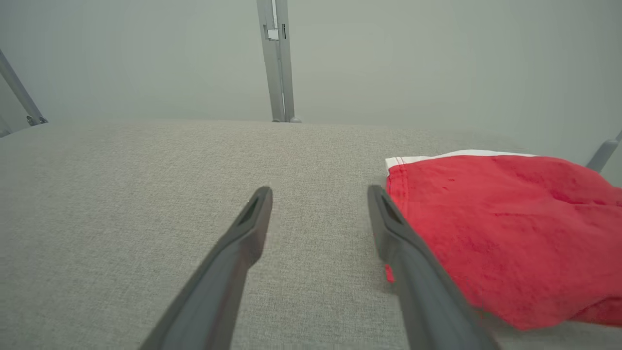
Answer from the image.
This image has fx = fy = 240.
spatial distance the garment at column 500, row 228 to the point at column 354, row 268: 11 centimetres
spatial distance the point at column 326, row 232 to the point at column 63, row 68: 110 centimetres
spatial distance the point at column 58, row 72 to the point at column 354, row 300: 118 centimetres
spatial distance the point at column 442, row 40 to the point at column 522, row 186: 54 centimetres
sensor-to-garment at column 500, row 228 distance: 17 centimetres
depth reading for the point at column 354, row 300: 19 centimetres
